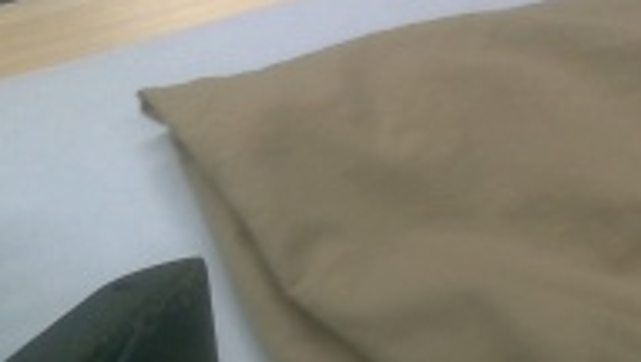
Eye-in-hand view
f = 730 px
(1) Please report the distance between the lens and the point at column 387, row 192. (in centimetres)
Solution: 25.9
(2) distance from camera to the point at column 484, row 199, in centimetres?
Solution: 25.4
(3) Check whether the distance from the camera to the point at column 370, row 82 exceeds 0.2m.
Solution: Yes.
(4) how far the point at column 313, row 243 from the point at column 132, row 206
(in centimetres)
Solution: 8.4
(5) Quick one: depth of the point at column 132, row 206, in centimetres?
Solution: 29.3
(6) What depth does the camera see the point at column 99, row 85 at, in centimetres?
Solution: 34.9
